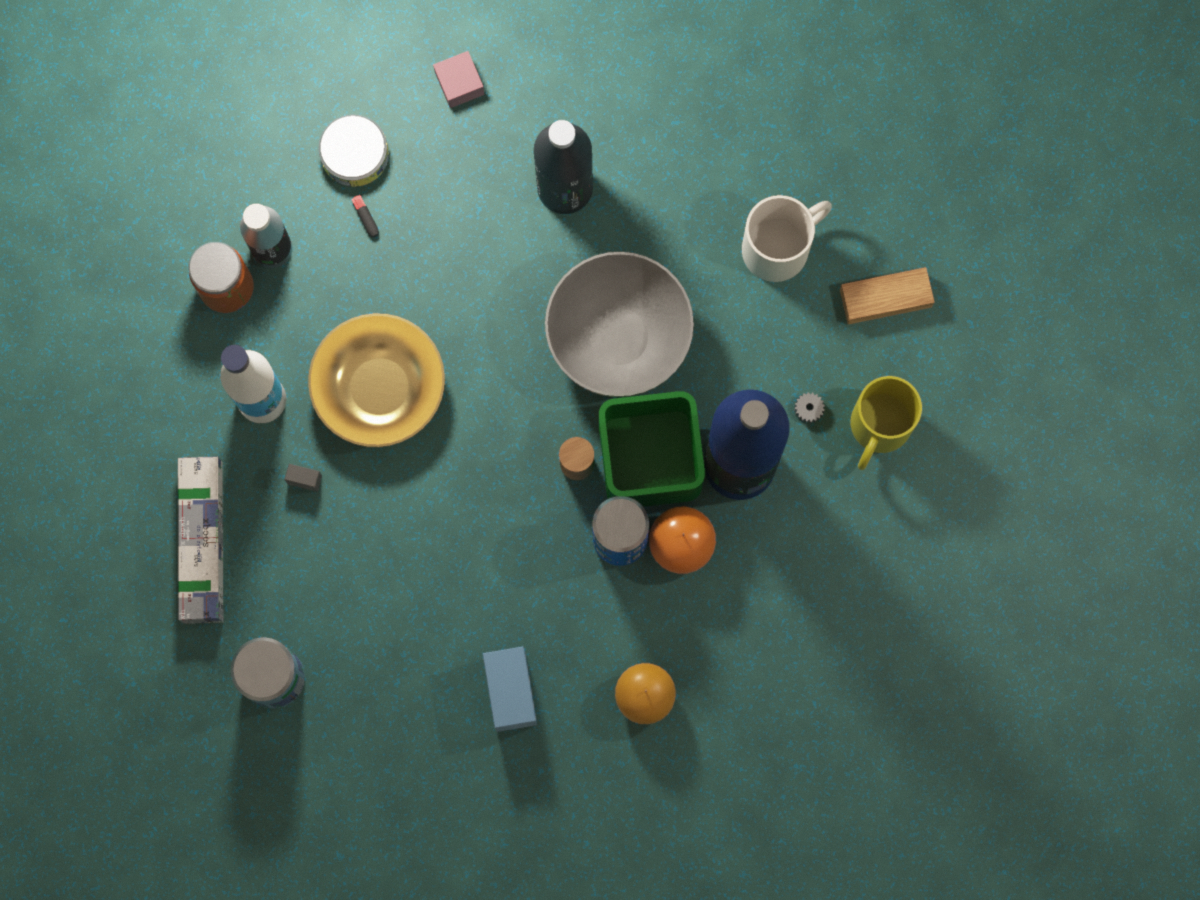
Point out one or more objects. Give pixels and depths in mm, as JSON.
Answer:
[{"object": "bowl", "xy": [376, 380], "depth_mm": 3043}, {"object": "bottle", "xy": [563, 167], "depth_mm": 2921}]

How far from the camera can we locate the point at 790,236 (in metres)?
3.075

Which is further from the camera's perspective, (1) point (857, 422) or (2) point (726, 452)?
(1) point (857, 422)

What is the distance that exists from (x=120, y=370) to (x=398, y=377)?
343 mm

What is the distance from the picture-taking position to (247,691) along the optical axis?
112.84 inches

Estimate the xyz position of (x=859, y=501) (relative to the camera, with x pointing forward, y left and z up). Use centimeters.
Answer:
(301.7, -31.6, -6.3)

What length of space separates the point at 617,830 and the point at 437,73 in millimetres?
960

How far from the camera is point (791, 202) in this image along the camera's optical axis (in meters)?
2.997

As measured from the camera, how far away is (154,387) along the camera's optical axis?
3.046 m

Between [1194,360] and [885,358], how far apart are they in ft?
1.248

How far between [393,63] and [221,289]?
0.386 m

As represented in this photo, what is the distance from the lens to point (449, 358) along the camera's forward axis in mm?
3052

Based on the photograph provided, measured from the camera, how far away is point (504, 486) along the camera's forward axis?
3022 millimetres

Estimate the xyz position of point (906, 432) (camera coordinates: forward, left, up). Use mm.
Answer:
(2938, -364, 21)

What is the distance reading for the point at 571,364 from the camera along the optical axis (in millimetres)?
3021

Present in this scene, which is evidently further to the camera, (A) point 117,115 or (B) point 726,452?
(A) point 117,115

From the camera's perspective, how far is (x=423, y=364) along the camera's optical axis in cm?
303.4
